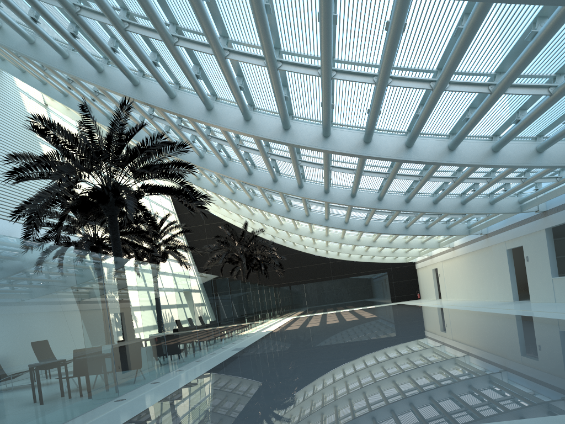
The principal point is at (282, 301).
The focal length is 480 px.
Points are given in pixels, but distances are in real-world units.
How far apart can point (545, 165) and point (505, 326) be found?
12.9 ft

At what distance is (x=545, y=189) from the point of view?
14.6 meters

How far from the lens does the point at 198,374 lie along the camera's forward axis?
10802 millimetres

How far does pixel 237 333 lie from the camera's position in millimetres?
20554

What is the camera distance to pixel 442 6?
6.37 m

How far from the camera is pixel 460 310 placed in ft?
66.9

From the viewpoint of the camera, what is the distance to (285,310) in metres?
41.1

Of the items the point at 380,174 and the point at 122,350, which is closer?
the point at 122,350

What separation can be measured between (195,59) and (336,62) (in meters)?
3.16

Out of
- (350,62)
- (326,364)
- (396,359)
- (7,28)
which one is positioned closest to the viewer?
(350,62)

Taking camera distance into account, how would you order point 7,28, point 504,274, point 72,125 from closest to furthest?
point 7,28 → point 504,274 → point 72,125

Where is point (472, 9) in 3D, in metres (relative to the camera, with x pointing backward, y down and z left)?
(-6.38, -3.88, -2.52)

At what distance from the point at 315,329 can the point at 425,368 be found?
13531 mm

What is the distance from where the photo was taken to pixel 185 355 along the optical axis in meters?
13.0

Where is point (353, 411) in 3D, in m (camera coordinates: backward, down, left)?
(-5.53, 1.26, -0.82)

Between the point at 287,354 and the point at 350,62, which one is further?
the point at 287,354

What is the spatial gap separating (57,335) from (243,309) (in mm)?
15634

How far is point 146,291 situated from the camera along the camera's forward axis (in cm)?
1082

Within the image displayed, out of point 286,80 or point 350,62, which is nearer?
point 350,62

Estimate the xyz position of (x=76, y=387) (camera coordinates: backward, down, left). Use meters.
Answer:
(-7.42, 1.32, 3.17)

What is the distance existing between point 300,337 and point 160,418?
441 inches

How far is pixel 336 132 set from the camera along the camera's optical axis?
11.2 metres

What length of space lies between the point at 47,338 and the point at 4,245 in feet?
4.65
